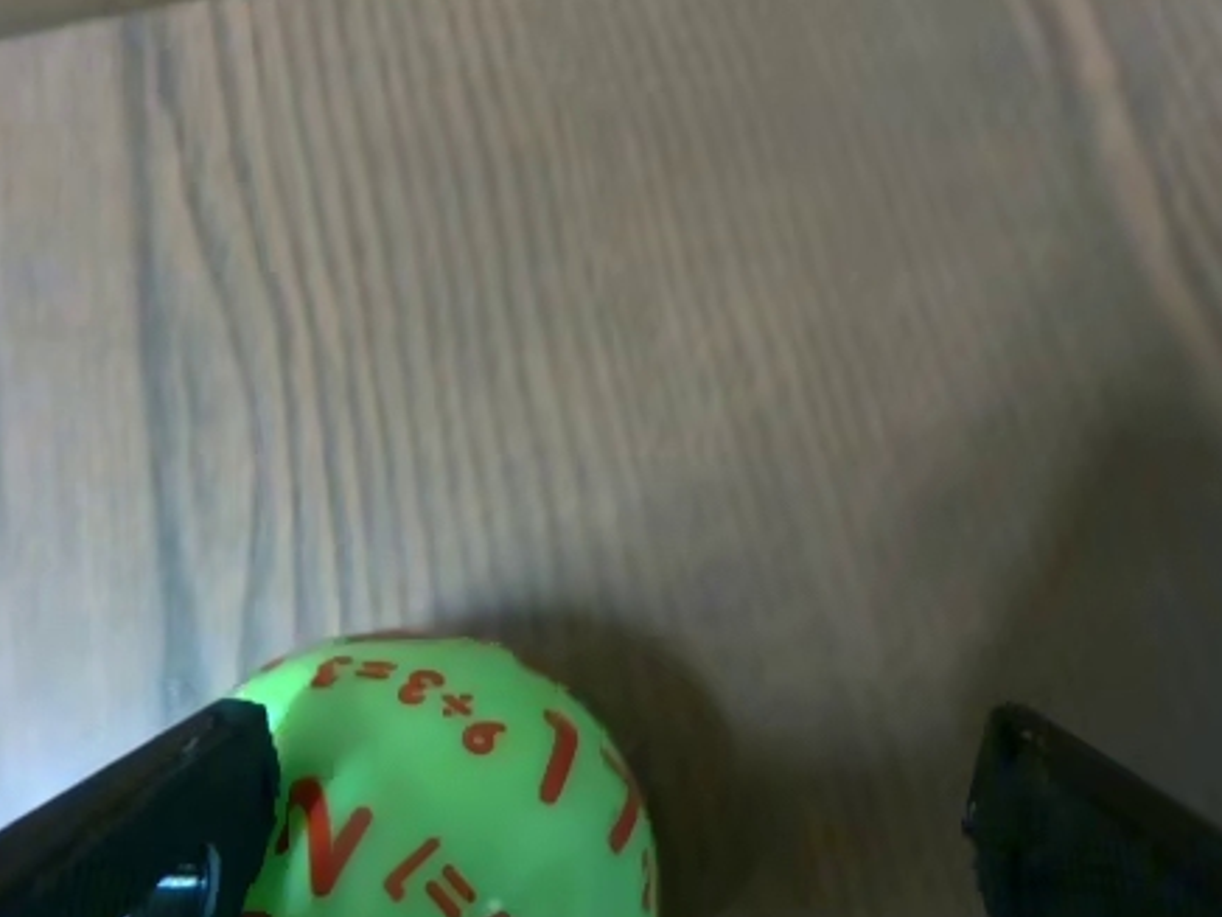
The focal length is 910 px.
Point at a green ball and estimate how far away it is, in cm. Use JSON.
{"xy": [463, 814], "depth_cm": 9.4}
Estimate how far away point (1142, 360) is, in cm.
17.0
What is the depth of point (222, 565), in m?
0.161
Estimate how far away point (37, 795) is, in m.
0.150
